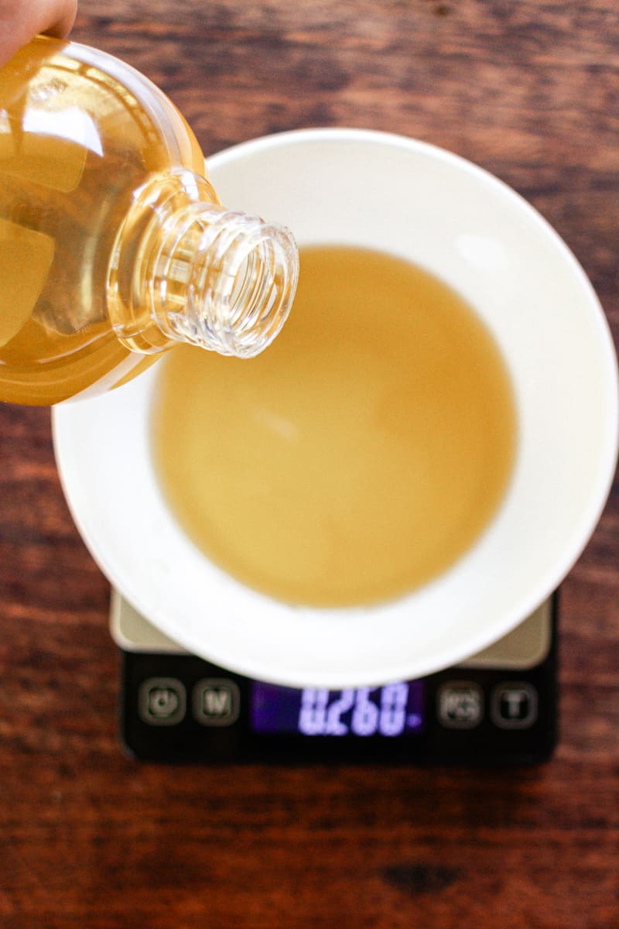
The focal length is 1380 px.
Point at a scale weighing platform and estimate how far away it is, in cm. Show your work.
Location: (344, 717)
Edges: (121, 706), (556, 706)
Size in the image = 556 - 121 = 435 px
Physical size: about 9.6 cm
Distance = focal length * physical size / size in the image = 1380 * 9.6 / 435 = 30.5 cm
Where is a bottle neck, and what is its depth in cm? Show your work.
Location: (201, 273)
Edges: (121, 234), (287, 314)
Size in the image = sqrt((287 - 121)^2 + (314 - 234)^2) = 184 px
Physical size: about 3.2 cm
Distance = focal length * physical size / size in the image = 1380 * 3.2 / 184 = 24.0 cm
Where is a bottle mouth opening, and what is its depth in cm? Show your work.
Location: (243, 282)
Edges: (234, 354), (251, 217)
Size in the image = sqrt((251 - 234)^2 + (354 - 217)^2) = 138 px
Physical size: about 2.5 cm
Distance = focal length * physical size / size in the image = 1380 * 2.5 / 138 = 25.0 cm
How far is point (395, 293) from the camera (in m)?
0.332
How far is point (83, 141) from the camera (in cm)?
23.0
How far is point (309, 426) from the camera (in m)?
0.335
